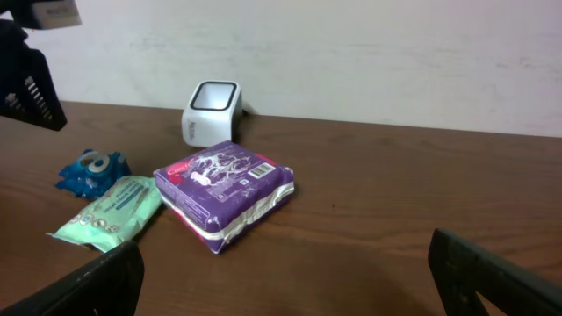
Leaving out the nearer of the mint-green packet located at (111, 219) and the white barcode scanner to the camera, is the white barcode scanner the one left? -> Yes.
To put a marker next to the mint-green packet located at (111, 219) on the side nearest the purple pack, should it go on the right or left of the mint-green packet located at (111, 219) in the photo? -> Right.
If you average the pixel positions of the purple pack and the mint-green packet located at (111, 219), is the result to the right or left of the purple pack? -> Left.
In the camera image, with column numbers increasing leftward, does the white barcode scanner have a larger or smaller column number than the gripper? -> Larger.
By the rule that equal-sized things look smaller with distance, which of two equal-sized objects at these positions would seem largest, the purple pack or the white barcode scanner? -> The purple pack.
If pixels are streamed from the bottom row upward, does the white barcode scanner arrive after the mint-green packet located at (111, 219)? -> Yes.
